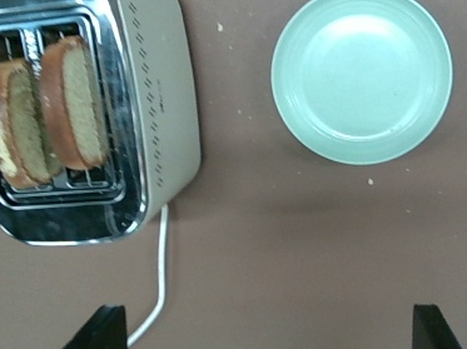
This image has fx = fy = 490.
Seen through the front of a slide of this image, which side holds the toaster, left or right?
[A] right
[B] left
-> B
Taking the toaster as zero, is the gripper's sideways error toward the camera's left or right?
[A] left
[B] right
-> B
